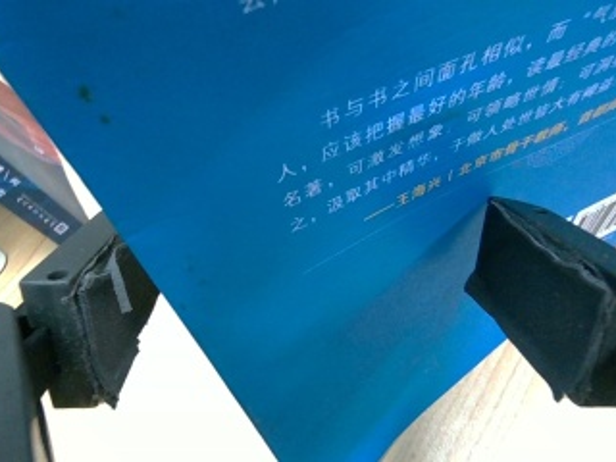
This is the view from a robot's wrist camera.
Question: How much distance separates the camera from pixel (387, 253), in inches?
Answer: 3.5 inches or so.

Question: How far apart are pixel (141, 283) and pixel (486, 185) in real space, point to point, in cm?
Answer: It's about 7.2 centimetres.

